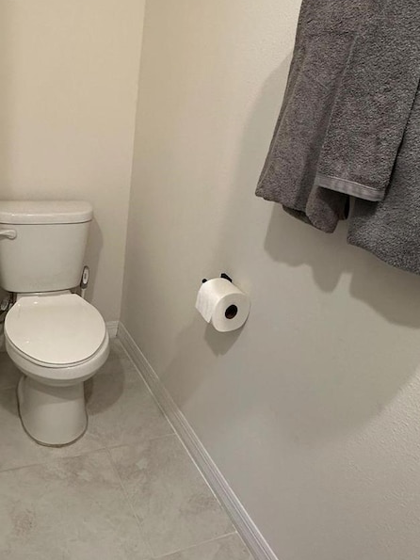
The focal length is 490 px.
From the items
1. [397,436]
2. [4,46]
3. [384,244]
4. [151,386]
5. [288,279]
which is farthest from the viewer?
[151,386]

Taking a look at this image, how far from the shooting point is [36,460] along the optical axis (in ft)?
5.74

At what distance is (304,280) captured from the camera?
4.14ft

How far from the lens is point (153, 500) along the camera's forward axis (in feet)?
5.55

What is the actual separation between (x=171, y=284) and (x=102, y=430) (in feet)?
2.08

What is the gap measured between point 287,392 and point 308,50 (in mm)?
864

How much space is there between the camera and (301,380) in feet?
4.31

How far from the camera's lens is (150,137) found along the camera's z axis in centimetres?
198

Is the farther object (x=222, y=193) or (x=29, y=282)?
(x=29, y=282)

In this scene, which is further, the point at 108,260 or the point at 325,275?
the point at 108,260

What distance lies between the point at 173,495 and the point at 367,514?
758 mm

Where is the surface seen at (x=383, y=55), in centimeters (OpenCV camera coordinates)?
(31, -40, 85)

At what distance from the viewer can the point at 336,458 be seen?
124cm

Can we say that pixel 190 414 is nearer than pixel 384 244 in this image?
No

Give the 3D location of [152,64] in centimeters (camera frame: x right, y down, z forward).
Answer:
(-23, -88, 191)

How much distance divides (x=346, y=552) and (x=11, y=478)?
1076mm

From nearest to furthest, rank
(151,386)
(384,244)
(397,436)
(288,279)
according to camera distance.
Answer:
(384,244)
(397,436)
(288,279)
(151,386)

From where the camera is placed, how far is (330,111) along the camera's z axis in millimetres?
983

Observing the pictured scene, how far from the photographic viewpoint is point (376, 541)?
45.5 inches

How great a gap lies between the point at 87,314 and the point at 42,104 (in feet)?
2.86

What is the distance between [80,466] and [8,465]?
0.25 m

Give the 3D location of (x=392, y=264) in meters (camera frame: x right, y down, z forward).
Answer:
(0.32, -0.03, 0.89)

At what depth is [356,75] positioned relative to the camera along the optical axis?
90 cm
